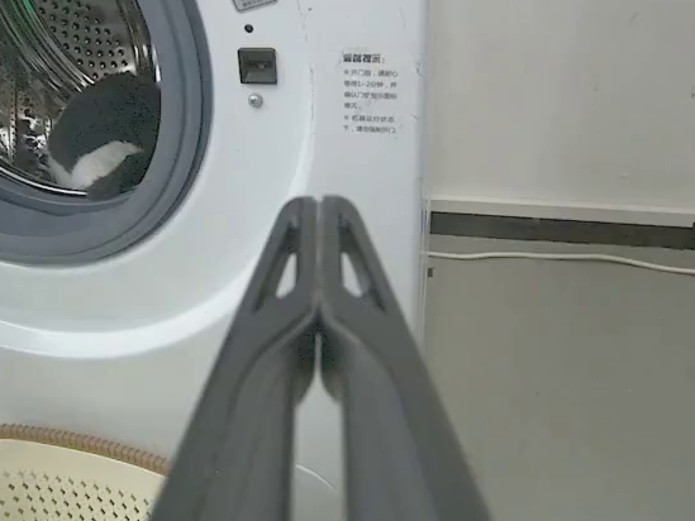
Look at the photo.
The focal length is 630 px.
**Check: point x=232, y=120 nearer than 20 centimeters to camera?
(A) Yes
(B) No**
(B) No

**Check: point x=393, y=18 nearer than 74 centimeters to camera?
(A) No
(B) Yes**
(B) Yes

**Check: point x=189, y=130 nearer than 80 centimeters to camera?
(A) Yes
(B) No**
(A) Yes

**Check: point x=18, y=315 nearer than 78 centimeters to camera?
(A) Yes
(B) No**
(A) Yes

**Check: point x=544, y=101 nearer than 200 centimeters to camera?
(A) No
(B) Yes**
(B) Yes

